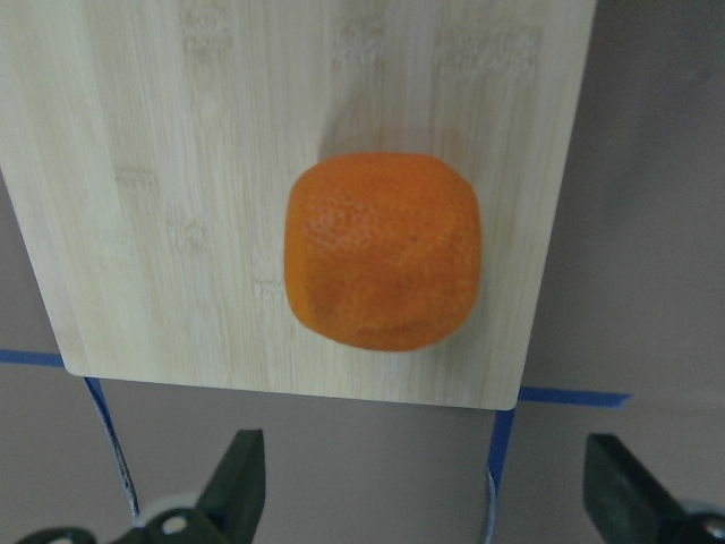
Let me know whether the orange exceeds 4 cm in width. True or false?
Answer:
True.
